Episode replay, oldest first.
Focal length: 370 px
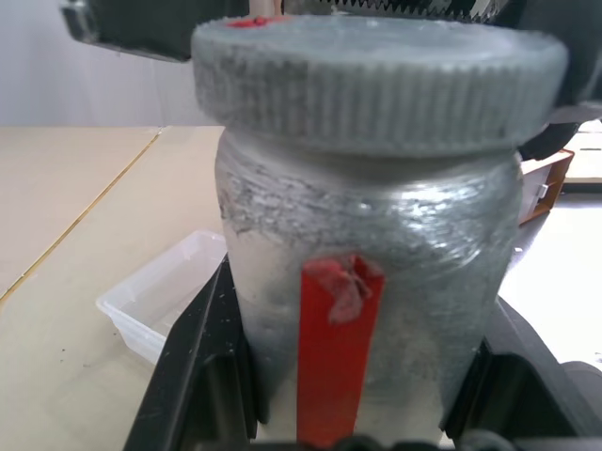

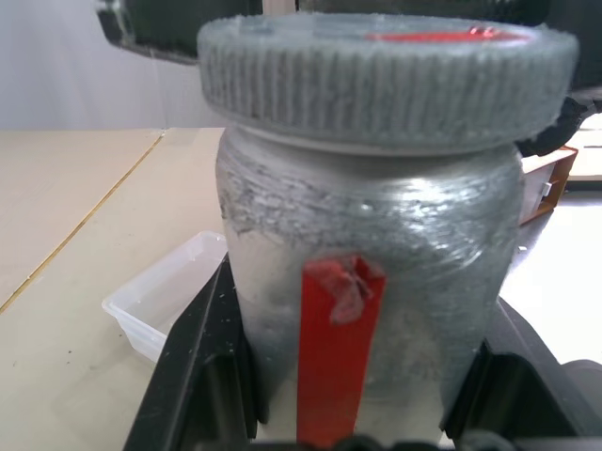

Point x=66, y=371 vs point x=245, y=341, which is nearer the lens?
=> Closer: point x=245, y=341
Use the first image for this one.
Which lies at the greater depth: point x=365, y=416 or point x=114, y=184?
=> Point x=114, y=184.
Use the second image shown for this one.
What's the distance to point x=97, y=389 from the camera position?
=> Its depth is about 22.8 cm.
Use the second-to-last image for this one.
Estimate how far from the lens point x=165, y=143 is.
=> Somewhere near 57.8 cm.
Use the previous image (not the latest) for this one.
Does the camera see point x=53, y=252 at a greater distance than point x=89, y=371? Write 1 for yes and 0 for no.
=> 1
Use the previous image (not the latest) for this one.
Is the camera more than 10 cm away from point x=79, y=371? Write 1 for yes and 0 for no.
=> 1
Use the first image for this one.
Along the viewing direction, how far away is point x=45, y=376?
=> I'd say 23.4 cm.
